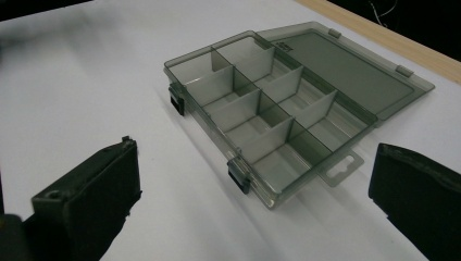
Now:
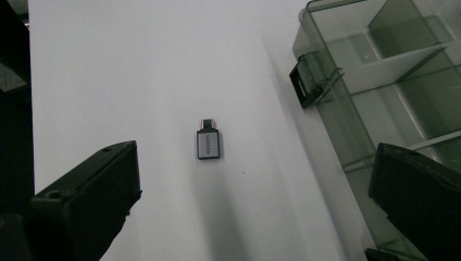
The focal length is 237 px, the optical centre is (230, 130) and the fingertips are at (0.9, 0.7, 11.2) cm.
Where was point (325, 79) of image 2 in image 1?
[181, 93]
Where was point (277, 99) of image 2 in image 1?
[166, 115]
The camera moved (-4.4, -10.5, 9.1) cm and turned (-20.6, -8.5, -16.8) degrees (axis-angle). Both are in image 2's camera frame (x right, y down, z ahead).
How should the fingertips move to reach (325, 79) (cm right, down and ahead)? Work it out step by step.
In image 1: (181, 93)
Lens distortion: small
With the camera's turn undone = (181, 93) rotated by (20.6, 8.5, 16.8) degrees = (240, -11)
Disparity in y = -11 − 79 = -90 px
Pixels from centre = -11 − 130 = -141 px
Depth = (focal length × move down − pixels from centre × move ahead) ÷ disparity = (237 × (-10.5) − (-141) × 9.1) ÷ (-90) = (-2488.5 − (-1283.1)) ÷ (-90) = -1205.4 ÷ (-90) = 13.4 cm
Right of the camera = (x − centre x) × depth ÷ focal length = (325 − 230) × 13.4 ÷ 237 = 5.4 cm
Down from the camera = (y − centre y) × depth ÷ focal length = (79 − 130) × 13.4 ÷ 237 = -2.9 cm
From the fingertips = (right, down, depth) − fingertips = (5.4, -2.9, 13.4) − (0.9, 0.7, 11.2) = (4.5, -3.6, 2.2) cm
Between the fingers? no
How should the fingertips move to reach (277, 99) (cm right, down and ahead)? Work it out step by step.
In image 1: (166, 115)
Lens distortion: small
With the camera's turn undone = (166, 115) rotated by (20.6, 8.5, 16.8) degrees = (218, 11)
Disparity in y = 11 − 99 = -88 px
Pixels from centre = 11 − 130 = -119 px
Depth = (focal length × move down − pixels from centre × move ahead) ÷ disparity = (237 × (-10.5) − (-119) × 9.1) ÷ (-88) = (-2488.5 − (-1082.9)) ÷ (-88) = -1405.6 ÷ (-88) = 16.0 cm
Right of the camera = (x − centre x) × depth ÷ focal length = (277 − 230) × 16.0 ÷ 237 = 3.2 cm
Down from the camera = (y − centre y) × depth ÷ focal length = (99 − 130) × 16.0 ÷ 237 = -2.1 cm
From the fingertips = (right, down, depth) − fingertips = (3.2, -2.1, 16.0) − (0.9, 0.7, 11.2) = (2.3, -2.8, 4.8) cm
Between the fingers? no
